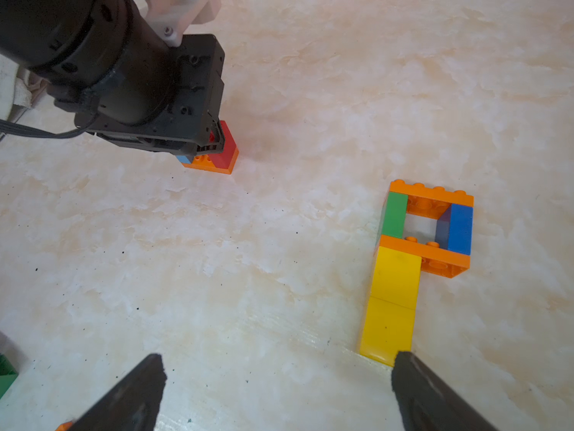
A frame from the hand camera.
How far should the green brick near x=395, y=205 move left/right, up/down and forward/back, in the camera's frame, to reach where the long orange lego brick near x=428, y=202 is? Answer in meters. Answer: 0.030 metres to the right; 0.003 metres up; 0.002 metres forward
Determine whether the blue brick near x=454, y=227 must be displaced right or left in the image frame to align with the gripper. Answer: Left
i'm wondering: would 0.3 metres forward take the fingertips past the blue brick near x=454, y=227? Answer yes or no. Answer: Yes
